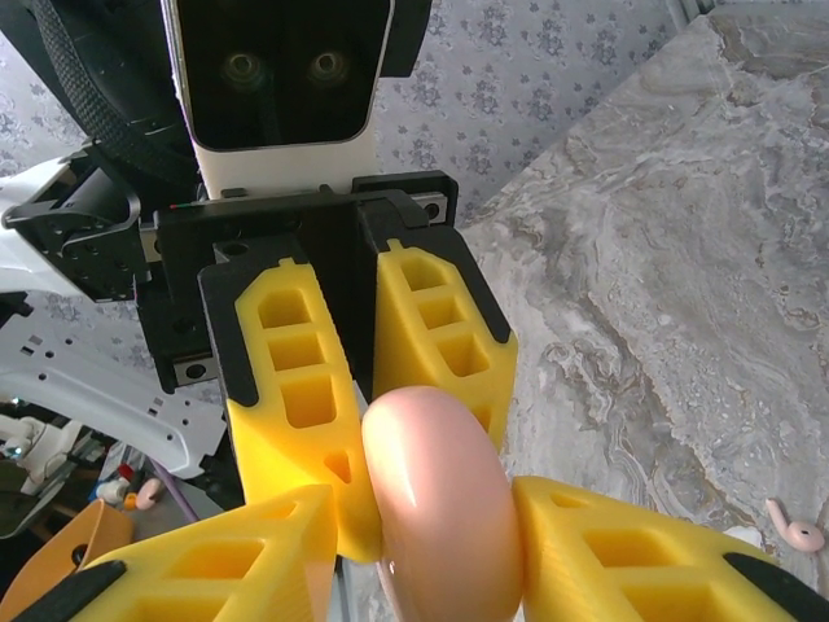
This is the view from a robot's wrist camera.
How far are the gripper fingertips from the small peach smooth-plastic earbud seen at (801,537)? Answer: around 297 mm
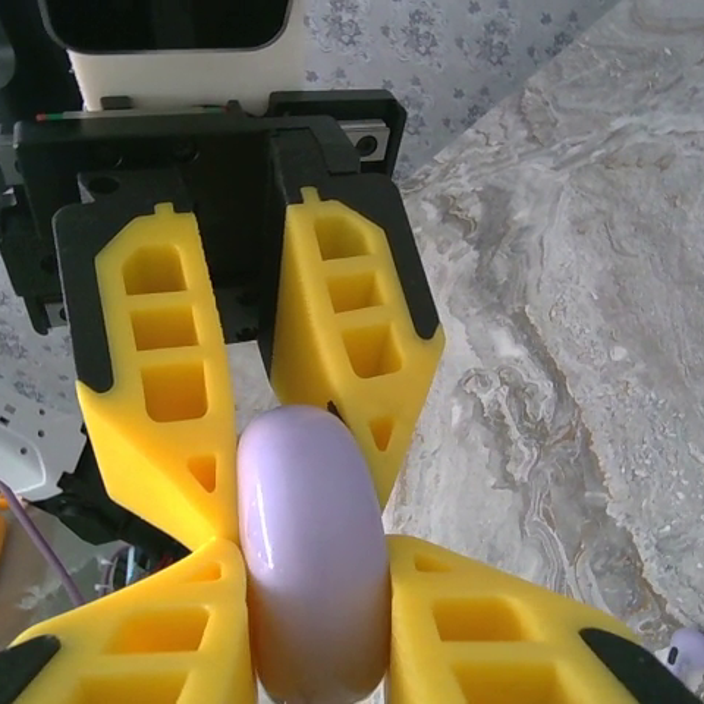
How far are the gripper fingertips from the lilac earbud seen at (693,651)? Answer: around 251 mm
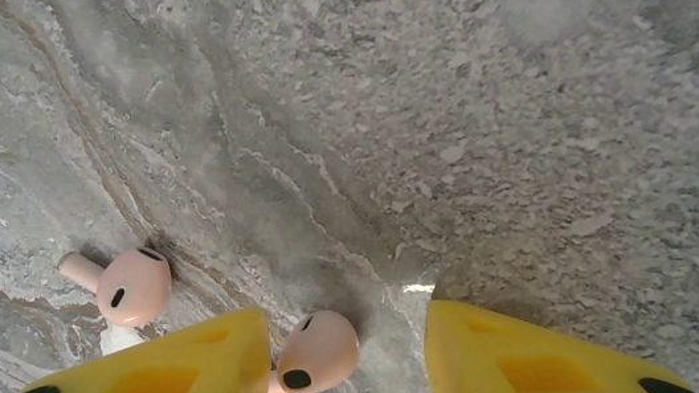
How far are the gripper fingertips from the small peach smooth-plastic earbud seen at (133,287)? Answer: around 48 mm
